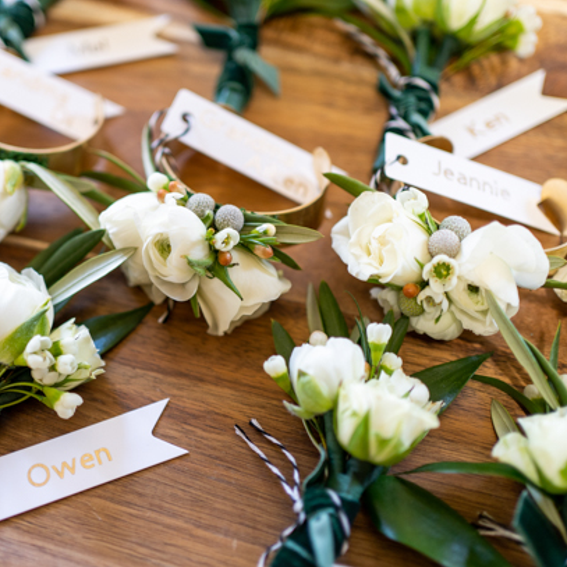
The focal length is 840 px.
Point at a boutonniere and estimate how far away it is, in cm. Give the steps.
Position in the image: (188, 241)
Opposite edges: (24, 163), (286, 291)
Span in the image = sqrt((286 - 24)^2 + (291 - 163)^2) = 292 px
True span: about 8.8 cm
Distance from the camera = focal length * true span / span in the image = 840 * 8.8 / 292 = 25.3 cm
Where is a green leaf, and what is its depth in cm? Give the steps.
Position in the image: (474, 470)
Opposite edges: (403, 474), (530, 481)
Span in the image = sqrt((530 - 403)^2 + (481 - 474)^2) = 127 px
True span: about 3.3 cm
Distance from the camera = focal length * true span / span in the image = 840 * 3.3 / 127 = 21.8 cm
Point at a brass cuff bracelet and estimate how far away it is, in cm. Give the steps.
Position in the image: (167, 166)
Opposite edges: (141, 141), (323, 204)
Span in the image = sqrt((323 - 141)^2 + (204 - 141)^2) = 193 px
True span: about 6.7 cm
Distance from the camera = focal length * true span / span in the image = 840 * 6.7 / 193 = 29.2 cm
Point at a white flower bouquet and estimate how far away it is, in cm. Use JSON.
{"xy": [0, 355], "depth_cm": 23.9}
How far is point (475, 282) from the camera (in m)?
0.241
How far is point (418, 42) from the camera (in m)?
0.324
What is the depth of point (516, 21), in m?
0.314
